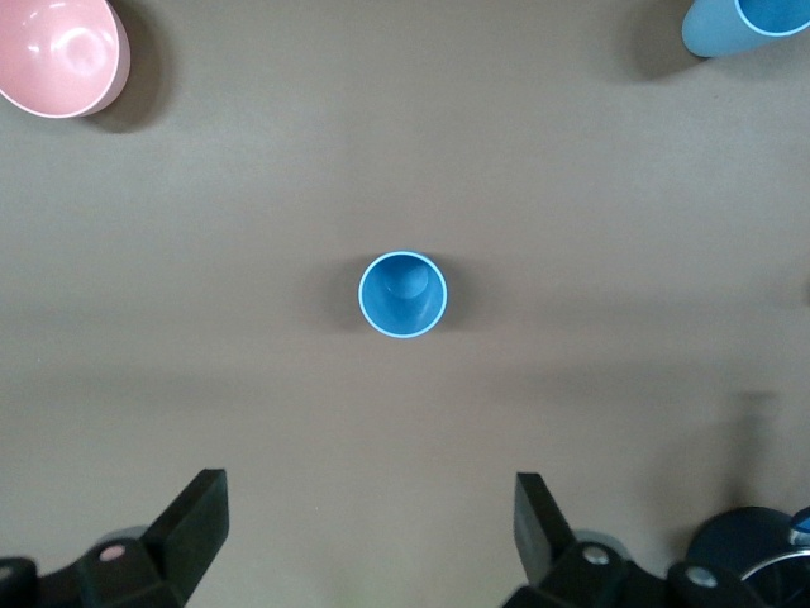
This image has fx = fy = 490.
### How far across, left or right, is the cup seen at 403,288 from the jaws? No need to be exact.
About 9mm to the right.

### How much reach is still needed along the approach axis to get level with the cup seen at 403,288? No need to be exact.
Close to 381mm.

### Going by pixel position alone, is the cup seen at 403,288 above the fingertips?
Yes.

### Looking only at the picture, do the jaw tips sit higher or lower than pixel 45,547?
The jaw tips are higher in the picture.

